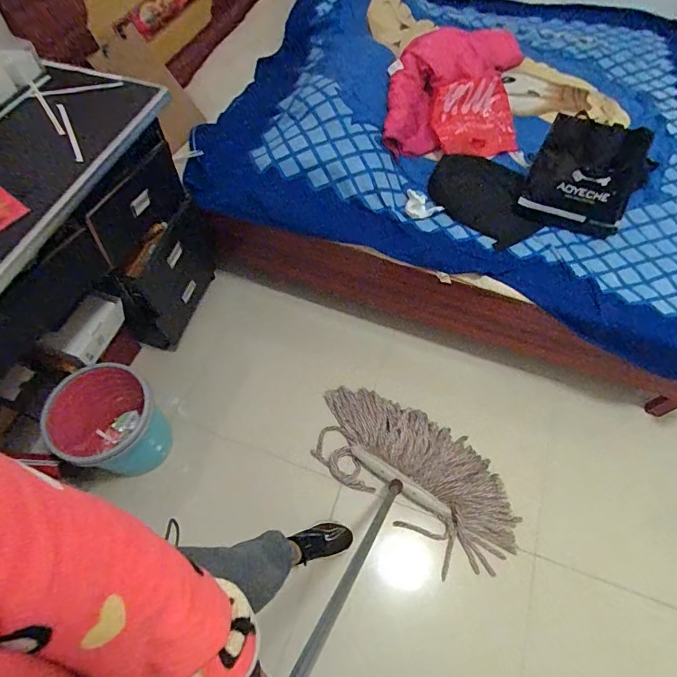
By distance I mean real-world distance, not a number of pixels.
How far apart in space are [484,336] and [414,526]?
0.70m

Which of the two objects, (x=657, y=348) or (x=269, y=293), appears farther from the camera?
(x=269, y=293)

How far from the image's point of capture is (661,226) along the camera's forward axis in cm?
146.6

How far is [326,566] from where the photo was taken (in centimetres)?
133.2

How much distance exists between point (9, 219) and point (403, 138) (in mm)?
1199

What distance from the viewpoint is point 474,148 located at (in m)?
1.61

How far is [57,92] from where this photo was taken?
1.12 metres

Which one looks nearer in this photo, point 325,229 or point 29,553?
point 29,553

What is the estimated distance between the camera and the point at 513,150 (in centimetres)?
162.0

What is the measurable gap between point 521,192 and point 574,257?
26.8cm

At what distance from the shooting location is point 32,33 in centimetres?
143.0

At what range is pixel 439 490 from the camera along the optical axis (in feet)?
4.61

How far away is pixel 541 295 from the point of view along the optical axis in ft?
4.50

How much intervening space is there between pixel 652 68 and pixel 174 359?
98.28 inches

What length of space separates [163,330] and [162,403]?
26.1 cm

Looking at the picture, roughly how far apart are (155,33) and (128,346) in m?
1.18

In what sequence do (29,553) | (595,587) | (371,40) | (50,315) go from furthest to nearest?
1. (371,40)
2. (595,587)
3. (50,315)
4. (29,553)

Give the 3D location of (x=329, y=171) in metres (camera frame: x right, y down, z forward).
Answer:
(-0.030, -0.556, 1.454)

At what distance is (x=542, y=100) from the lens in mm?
1794

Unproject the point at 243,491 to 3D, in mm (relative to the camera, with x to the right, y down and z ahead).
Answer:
(-315, 509, 1453)

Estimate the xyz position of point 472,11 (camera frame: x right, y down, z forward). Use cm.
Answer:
(68.7, -167.5, 223.7)

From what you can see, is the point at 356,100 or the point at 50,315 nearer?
the point at 50,315

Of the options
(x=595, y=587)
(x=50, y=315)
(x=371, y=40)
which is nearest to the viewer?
(x=50, y=315)
